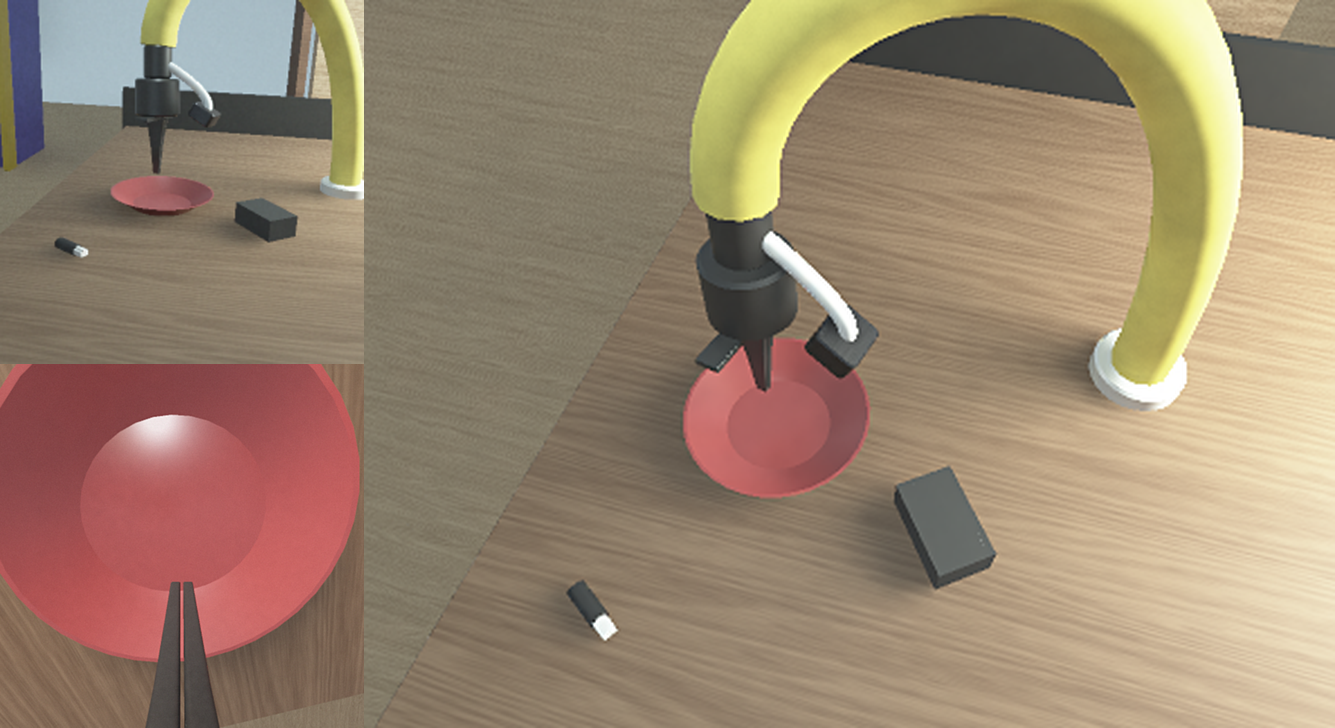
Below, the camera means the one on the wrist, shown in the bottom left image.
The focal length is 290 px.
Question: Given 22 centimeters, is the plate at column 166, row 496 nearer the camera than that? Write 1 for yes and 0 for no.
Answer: 1

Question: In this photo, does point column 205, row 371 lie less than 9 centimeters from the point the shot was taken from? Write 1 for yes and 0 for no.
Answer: 0

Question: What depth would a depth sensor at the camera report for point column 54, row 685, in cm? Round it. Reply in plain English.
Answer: Along the camera's viewing axis, point column 54, row 685 is 21 centimeters out.

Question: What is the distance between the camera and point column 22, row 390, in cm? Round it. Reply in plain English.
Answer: In camera coordinates, point column 22, row 390 has a depth of 11 centimeters.

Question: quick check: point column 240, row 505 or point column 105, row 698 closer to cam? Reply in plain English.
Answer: Depth-wise, of point column 240, row 505 and point column 105, row 698, the nearer is point column 240, row 505.

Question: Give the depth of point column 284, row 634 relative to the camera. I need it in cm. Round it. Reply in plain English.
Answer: From the lens, point column 284, row 634 is about 21 centimeters away.

